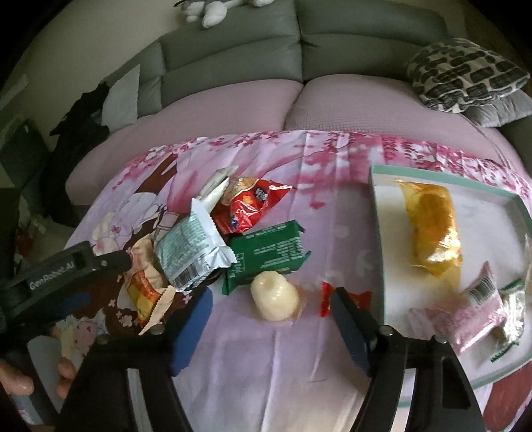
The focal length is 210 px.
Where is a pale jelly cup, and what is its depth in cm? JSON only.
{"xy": [274, 296], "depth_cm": 14.3}
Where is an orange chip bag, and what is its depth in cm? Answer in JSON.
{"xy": [147, 286], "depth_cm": 15.8}
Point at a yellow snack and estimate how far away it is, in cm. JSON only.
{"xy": [432, 226], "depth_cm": 13.1}
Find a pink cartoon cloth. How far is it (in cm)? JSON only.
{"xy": [299, 349], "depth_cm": 14.2}
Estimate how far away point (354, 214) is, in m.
0.204
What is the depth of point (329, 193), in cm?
22.7
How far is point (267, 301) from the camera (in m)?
0.143
